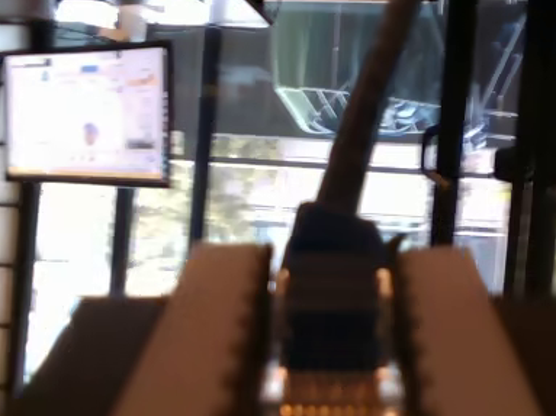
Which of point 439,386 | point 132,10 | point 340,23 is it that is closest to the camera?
point 439,386

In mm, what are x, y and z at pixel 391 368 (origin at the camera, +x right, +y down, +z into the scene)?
(13, 18, 99)

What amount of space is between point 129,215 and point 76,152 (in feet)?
2.177

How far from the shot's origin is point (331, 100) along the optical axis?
2.774 meters

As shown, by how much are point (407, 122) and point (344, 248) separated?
2635 millimetres

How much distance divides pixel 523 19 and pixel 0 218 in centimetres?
156.2

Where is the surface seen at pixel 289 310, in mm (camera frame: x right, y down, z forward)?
(1, 13, 111)

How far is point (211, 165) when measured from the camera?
9.067ft

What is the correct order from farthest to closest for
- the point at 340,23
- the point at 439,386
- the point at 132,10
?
1. the point at 340,23
2. the point at 132,10
3. the point at 439,386

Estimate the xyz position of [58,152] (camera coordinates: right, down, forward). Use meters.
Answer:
(-0.499, -0.124, 2.089)

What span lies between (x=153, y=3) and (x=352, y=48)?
92.6cm

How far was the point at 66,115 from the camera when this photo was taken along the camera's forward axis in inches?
81.91

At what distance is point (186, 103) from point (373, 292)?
2.620 meters

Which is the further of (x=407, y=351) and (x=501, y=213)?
(x=501, y=213)

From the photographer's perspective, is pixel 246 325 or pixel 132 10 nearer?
pixel 246 325

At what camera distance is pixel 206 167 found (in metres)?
2.760

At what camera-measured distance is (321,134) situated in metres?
2.797

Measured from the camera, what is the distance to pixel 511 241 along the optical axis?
7.925ft

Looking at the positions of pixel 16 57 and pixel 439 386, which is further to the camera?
pixel 16 57

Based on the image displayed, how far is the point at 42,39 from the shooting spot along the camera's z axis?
2.270 m

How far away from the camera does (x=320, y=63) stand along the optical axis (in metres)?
2.745

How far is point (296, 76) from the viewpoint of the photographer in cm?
275.0
